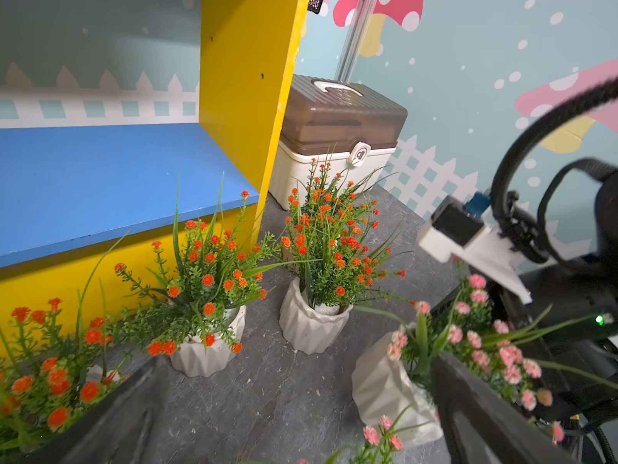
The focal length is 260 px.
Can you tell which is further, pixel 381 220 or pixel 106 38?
pixel 381 220

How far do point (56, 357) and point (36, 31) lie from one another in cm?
48.9

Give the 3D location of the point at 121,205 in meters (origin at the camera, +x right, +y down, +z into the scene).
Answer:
(-0.194, -0.026, 0.259)

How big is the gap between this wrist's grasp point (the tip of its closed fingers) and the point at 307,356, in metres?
0.288

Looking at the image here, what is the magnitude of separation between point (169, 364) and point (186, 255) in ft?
0.457

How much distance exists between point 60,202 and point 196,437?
0.258 m

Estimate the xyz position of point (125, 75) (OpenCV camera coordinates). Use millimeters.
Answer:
(-353, -280, 475)

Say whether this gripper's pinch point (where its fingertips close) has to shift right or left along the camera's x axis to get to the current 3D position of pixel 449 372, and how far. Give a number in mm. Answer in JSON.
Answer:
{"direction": "right", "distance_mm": 47}

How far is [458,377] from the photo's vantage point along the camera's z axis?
0.078 m

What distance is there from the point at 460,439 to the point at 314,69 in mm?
868

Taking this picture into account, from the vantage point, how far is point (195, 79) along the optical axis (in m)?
0.565

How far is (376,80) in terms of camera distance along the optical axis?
77.0 centimetres

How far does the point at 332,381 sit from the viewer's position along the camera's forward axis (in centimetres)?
35.0

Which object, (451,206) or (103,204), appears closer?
(451,206)

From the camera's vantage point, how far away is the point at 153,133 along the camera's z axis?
366 mm

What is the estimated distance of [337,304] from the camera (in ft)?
0.977

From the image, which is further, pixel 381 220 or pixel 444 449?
pixel 381 220

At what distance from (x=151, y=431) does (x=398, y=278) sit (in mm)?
496

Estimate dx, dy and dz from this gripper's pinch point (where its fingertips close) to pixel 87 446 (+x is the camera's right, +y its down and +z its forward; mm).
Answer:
(-51, 1, -34)

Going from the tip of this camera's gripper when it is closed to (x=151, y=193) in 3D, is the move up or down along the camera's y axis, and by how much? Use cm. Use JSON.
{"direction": "up", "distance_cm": 8.8}

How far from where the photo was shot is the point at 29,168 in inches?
10.06

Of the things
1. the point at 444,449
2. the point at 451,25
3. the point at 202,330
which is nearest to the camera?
the point at 202,330

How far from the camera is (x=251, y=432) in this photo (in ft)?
0.931

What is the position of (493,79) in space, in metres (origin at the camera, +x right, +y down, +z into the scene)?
(0.406, -0.316, 0.581)

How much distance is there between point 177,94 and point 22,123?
268 mm

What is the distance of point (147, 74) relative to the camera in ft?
1.630

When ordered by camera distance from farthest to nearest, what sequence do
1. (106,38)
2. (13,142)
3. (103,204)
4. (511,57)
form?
(511,57) > (106,38) > (13,142) > (103,204)
